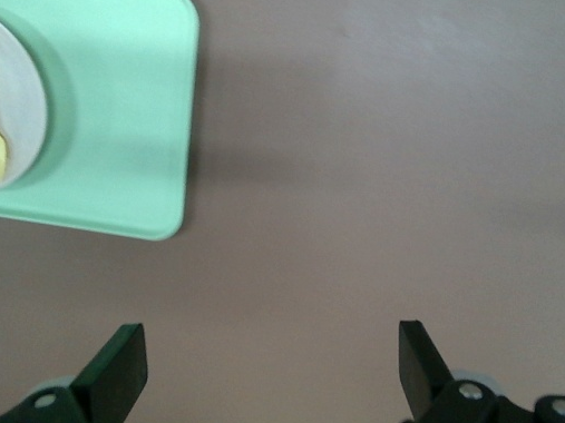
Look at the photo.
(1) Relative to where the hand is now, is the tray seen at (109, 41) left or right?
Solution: left
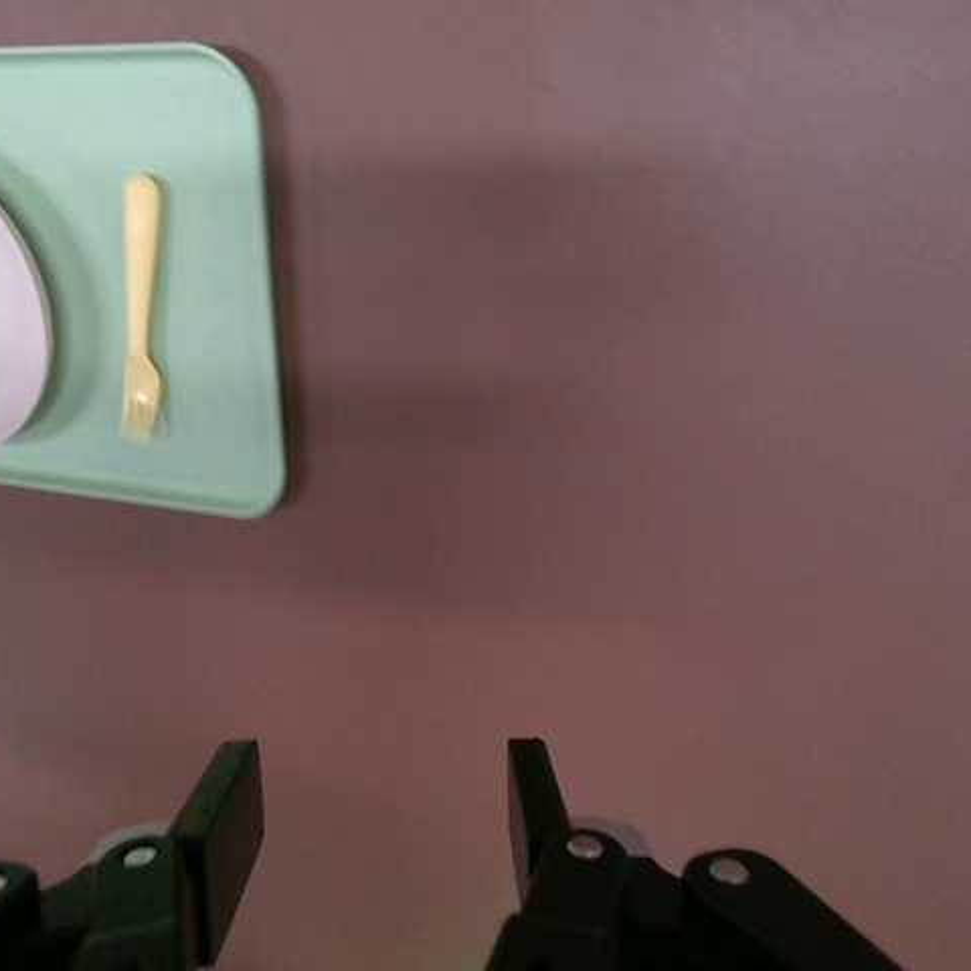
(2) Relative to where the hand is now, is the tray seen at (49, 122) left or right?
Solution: left
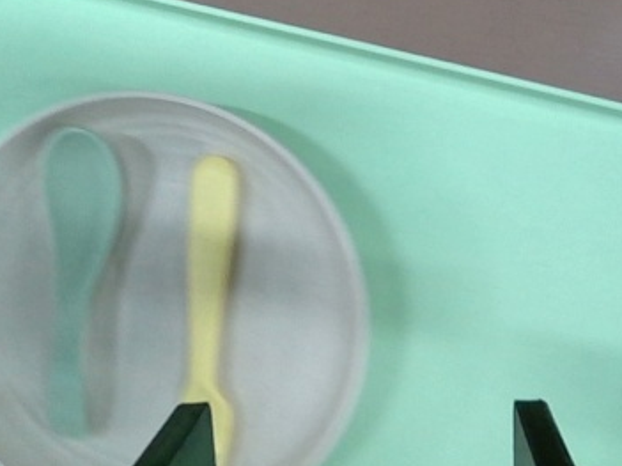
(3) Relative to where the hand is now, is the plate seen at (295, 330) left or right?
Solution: left
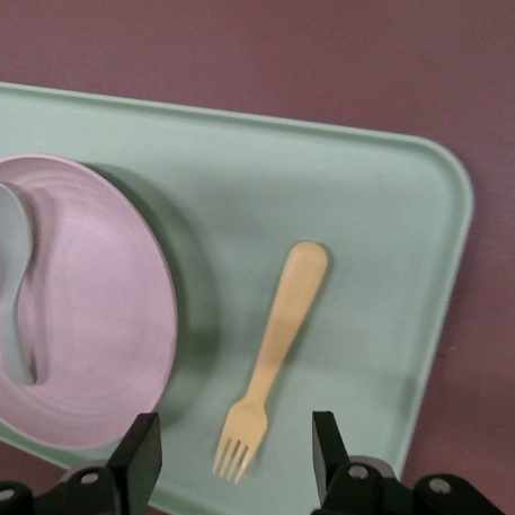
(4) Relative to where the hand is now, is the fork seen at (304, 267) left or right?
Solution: right
